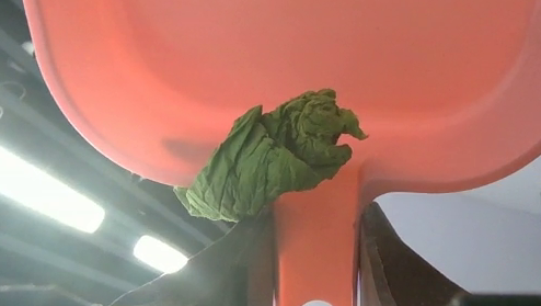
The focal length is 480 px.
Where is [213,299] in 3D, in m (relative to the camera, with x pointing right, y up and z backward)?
(-0.008, -0.022, -0.074)

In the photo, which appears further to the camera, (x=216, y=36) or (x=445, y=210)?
(x=445, y=210)

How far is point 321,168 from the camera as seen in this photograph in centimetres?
11.7

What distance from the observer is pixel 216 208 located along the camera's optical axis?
123mm

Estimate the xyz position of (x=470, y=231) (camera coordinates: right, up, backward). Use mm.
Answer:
(462, -183, -1047)

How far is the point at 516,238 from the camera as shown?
100.8 cm

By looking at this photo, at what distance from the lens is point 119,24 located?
14.4 cm

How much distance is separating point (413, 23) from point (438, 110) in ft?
0.087

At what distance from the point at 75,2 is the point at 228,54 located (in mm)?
42

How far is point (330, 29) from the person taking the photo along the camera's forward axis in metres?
0.139

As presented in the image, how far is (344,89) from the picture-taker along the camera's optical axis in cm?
14.2

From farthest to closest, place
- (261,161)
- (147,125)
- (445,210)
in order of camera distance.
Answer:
(445,210), (147,125), (261,161)

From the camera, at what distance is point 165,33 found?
0.482 feet

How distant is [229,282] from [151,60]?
87 mm

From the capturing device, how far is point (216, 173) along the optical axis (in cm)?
12.5

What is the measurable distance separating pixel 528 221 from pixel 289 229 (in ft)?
3.518

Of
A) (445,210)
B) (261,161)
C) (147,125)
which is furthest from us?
(445,210)

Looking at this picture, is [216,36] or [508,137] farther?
[216,36]

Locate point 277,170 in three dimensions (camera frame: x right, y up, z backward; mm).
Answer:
(2, -4, -115)

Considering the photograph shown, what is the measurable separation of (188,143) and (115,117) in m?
0.021

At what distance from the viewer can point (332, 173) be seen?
11.8 cm

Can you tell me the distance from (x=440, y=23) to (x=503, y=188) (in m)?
0.924

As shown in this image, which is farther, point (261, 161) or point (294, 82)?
point (294, 82)
